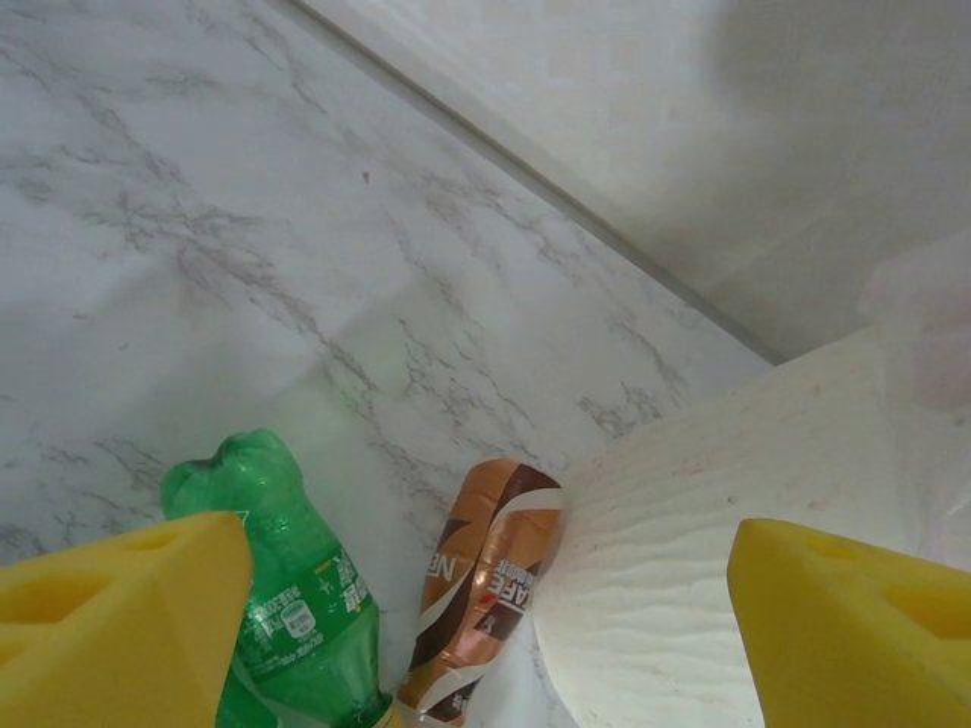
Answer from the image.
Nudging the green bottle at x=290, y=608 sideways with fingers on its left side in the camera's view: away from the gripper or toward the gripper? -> toward the gripper
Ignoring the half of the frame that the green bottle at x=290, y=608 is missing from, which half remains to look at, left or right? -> left
